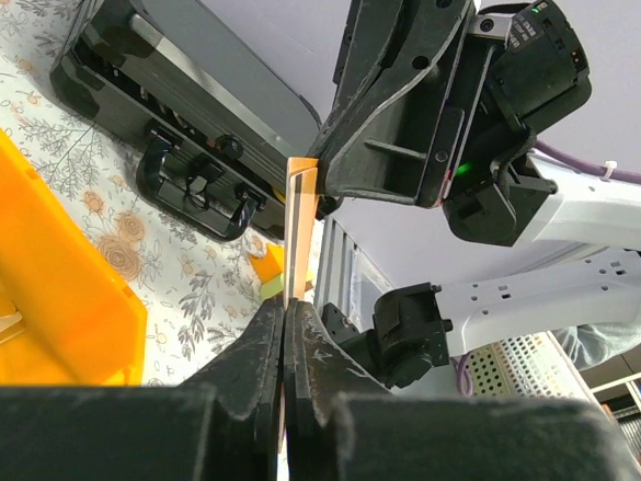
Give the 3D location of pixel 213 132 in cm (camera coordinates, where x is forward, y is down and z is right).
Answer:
(47.1, -10.9, -10.9)

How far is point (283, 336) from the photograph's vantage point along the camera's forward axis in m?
0.110

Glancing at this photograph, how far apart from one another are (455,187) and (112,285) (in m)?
0.235

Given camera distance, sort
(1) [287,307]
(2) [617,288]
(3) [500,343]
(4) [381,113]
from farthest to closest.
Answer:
1. (3) [500,343]
2. (2) [617,288]
3. (4) [381,113]
4. (1) [287,307]

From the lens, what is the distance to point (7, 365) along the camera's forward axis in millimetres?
270

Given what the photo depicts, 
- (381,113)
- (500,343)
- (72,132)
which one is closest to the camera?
(381,113)

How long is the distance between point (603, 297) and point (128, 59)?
1.577ft

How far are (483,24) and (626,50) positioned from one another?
0.534 m

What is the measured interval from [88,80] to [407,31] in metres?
0.309

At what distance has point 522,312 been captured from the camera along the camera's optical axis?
466 millimetres

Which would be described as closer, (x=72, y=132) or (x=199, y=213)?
(x=72, y=132)

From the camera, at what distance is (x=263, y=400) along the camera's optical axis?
0.071 meters

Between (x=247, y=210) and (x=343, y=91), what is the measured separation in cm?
33.6

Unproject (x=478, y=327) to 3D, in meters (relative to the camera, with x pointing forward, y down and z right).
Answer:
(0.472, 0.086, 0.155)

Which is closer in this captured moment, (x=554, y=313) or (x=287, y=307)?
(x=287, y=307)

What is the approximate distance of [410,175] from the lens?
0.771 ft

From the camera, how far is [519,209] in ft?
1.152

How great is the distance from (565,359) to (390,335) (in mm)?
501

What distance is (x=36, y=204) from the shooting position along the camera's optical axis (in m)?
0.263

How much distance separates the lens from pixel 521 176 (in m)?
0.346

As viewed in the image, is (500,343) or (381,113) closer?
(381,113)

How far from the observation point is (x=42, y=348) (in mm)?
292

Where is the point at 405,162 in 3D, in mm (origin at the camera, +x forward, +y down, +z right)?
(233, -38, 41)
